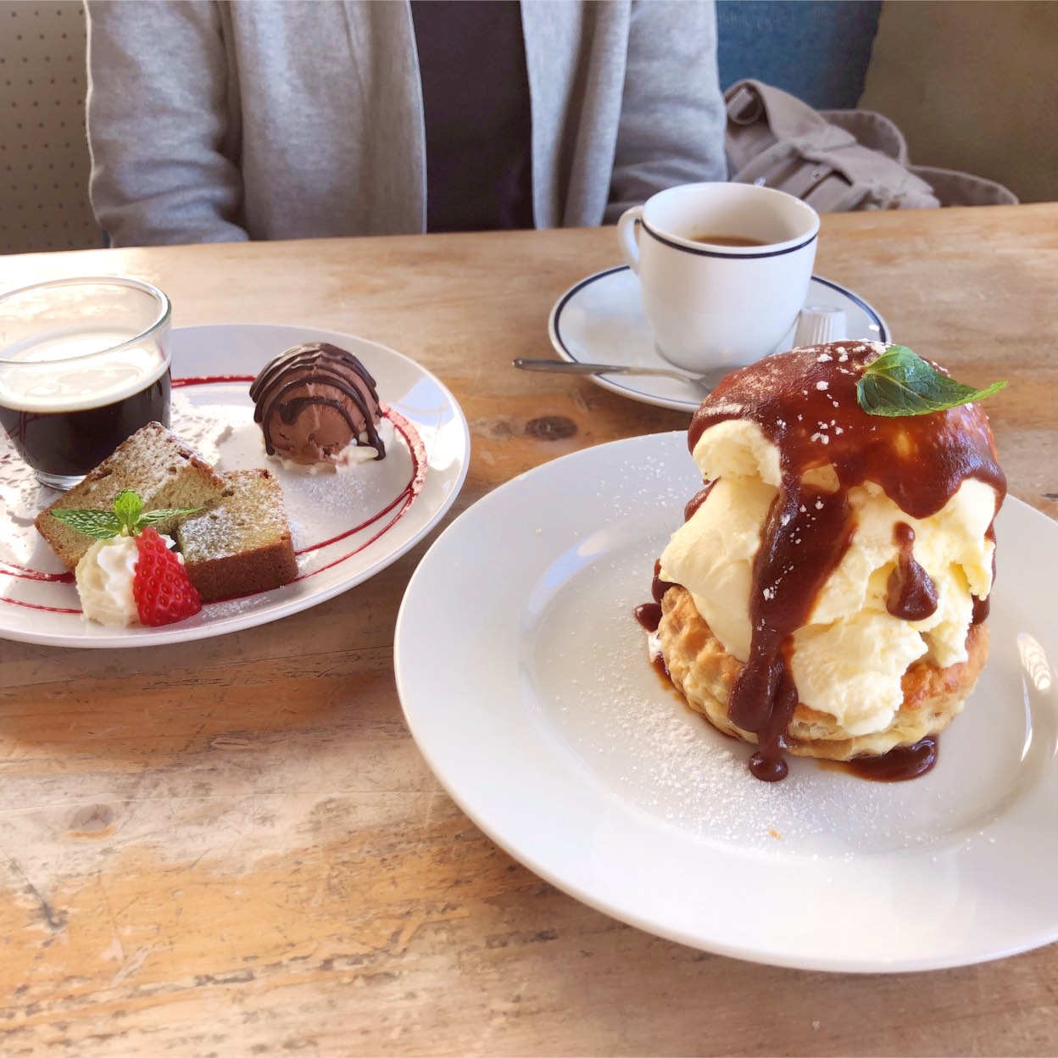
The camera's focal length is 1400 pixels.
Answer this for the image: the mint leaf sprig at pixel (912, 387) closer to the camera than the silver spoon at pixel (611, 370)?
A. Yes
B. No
A
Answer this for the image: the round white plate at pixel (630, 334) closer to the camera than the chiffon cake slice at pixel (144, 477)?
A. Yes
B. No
B
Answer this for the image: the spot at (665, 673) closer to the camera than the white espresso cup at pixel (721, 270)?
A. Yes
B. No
A
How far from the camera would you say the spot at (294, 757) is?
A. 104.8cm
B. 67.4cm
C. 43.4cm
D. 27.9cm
C
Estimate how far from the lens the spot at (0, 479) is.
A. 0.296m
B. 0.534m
B
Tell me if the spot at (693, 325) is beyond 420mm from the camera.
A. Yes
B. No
A
